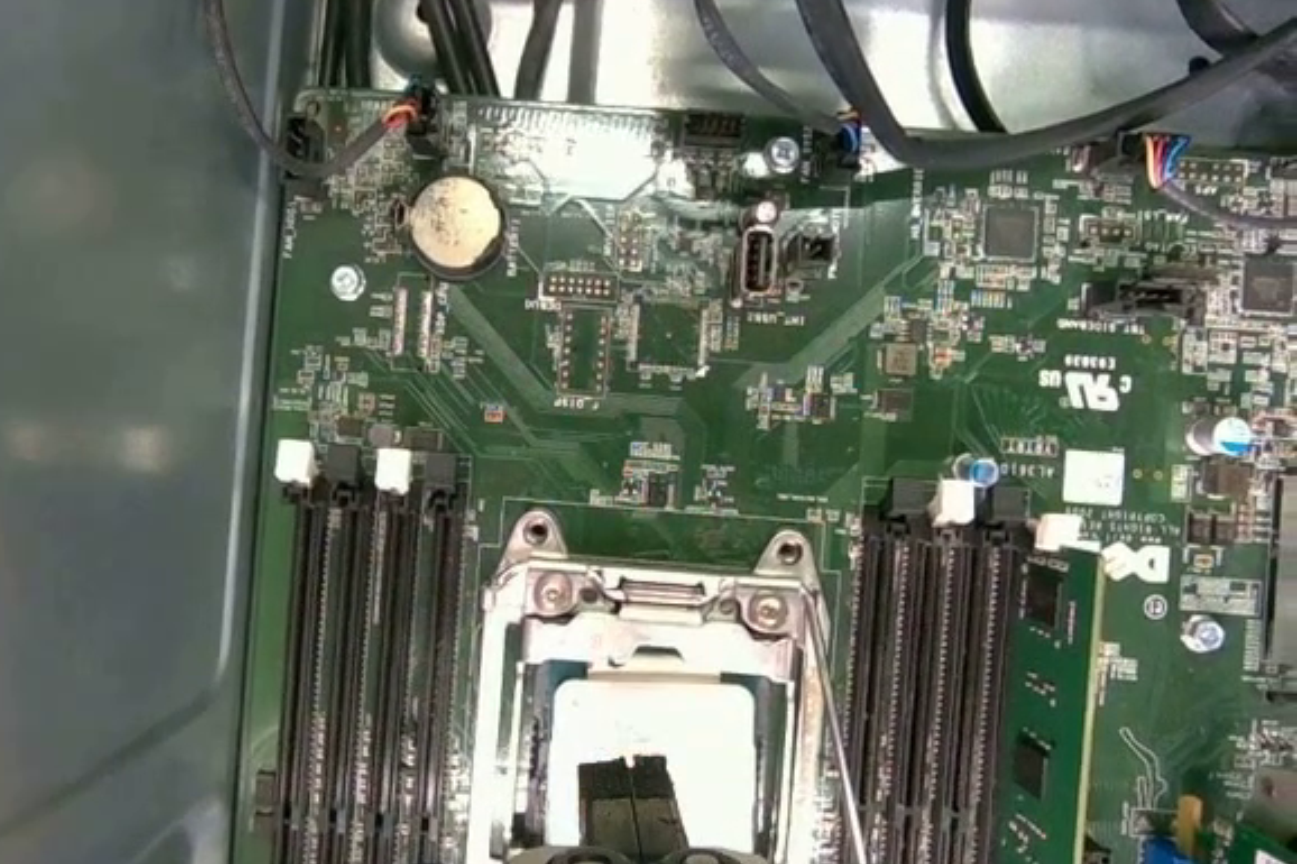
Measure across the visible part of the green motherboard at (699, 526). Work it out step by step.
Physical size ≈ 22.6 cm
Opposite edges: (258, 518), (1276, 538)
Apparent size = √((1276 - 258)² + (538 - 518)²) = 1018 px
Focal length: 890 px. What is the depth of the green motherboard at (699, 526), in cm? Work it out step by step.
Depth = focal length · physical size / apparent size = 890 · 22.6 / 1018 = 19.8 cm
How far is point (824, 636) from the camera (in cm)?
19.4
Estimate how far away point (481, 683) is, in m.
0.195
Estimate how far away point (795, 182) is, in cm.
19.8
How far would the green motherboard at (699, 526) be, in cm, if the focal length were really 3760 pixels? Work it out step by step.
Depth = focal length · physical size / apparent size = 3760 · 22.6 / 1018 = 83.5 cm
